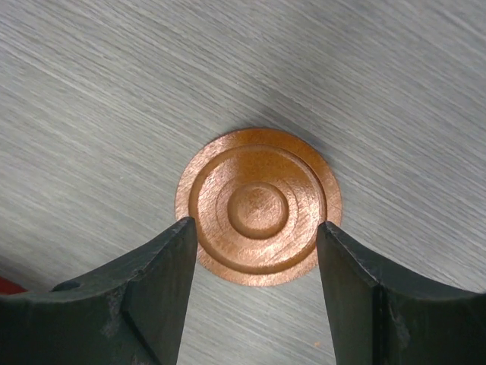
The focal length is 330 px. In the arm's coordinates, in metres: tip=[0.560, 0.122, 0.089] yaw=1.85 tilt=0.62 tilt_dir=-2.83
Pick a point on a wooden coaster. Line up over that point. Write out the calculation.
Wooden coaster: at (258, 192)
Going straight down, the gripper lands at: (259, 188)
Gap right in the picture ~ -0.001 m
Gap up in the picture ~ -0.003 m
Picture right, in the arm's axes = (cos(yaw), sin(yaw)) = (cos(1.85), sin(1.85)) = (-0.276, 0.961)
Picture up, in the arm's axes = (-sin(yaw), cos(yaw)) = (-0.961, -0.276)
Move = gap right * picture right + gap up * picture up = -0.001 * (-0.276, 0.961) + (-0.003) * (-0.961, -0.276) = (0.003, 0.000) m
Goal = tip + move = (0.560, 0.122) + (0.003, 0.000) = (0.563, 0.122) m
Distance to move = sqrt(0.003**2 + 0.000**2) = 0.003 m
Lined up before moving (within 0.02 m)? 0.003 < 0.02, so yes
